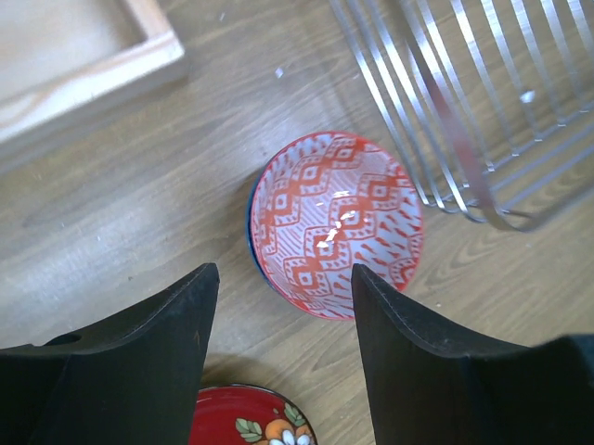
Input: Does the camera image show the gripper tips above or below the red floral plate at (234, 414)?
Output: Above
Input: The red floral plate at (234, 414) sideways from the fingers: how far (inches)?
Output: Left by 1.7 inches
